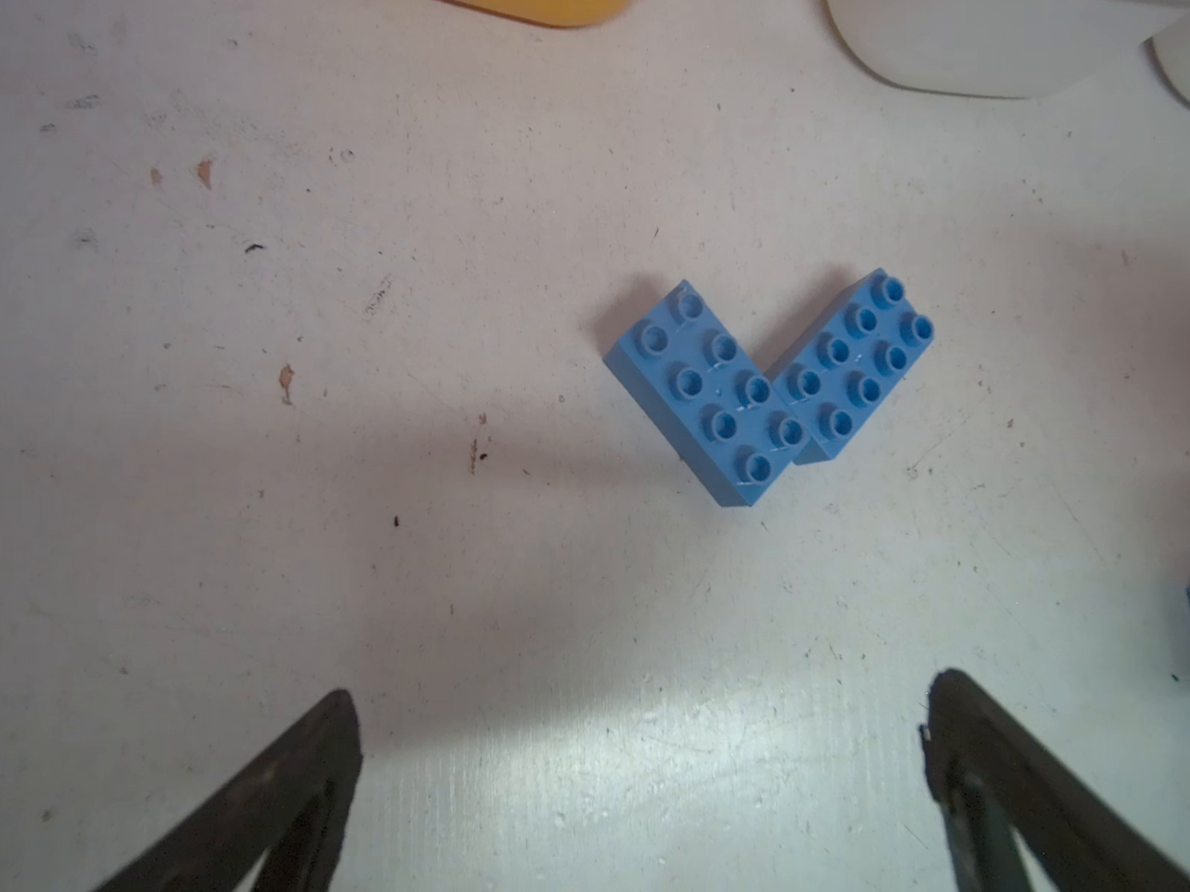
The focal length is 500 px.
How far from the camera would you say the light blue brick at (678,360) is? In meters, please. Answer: 0.154 m.
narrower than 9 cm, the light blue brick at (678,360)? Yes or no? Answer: Yes.
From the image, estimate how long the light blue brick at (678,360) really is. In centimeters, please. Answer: 6.0 cm.
